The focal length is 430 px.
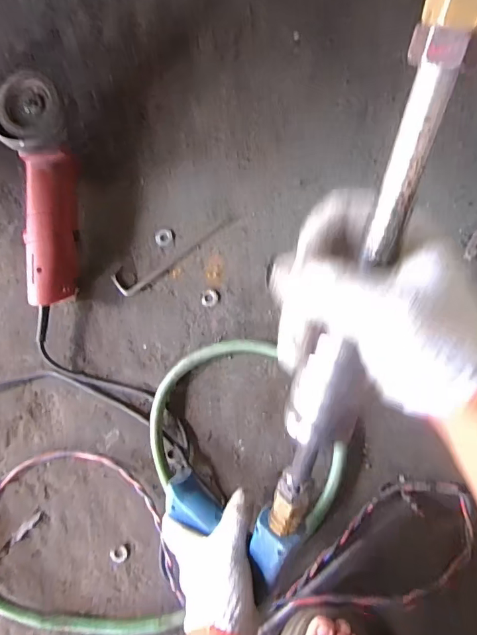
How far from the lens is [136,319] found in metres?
0.590

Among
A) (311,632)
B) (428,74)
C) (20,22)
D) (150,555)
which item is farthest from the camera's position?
(20,22)

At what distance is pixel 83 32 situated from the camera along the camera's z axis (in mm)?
633

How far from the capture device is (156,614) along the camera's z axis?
55.9cm

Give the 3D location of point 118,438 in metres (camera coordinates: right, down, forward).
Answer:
(-0.160, 0.162, 0.582)

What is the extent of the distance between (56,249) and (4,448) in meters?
0.284

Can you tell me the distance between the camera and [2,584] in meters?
0.588

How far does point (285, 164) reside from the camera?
595 millimetres

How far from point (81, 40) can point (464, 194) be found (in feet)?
1.908

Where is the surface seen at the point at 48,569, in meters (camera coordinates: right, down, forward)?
(-0.255, 0.338, 0.582)

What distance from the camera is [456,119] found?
571 mm

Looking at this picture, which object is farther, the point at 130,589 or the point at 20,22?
the point at 20,22

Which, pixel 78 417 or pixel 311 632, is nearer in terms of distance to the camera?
pixel 311 632

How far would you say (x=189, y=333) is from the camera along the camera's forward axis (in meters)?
0.580

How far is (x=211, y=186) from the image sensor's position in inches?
23.49

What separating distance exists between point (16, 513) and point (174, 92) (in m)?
0.618

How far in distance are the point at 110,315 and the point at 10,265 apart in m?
0.164

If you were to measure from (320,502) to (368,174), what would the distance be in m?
0.431

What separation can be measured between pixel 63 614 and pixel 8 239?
1.683 ft

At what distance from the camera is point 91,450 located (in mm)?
578

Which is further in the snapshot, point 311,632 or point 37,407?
point 37,407

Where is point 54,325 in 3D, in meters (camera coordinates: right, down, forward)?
(-0.250, 0.010, 0.592)

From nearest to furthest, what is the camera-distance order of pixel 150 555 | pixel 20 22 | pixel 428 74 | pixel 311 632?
pixel 428 74, pixel 311 632, pixel 150 555, pixel 20 22
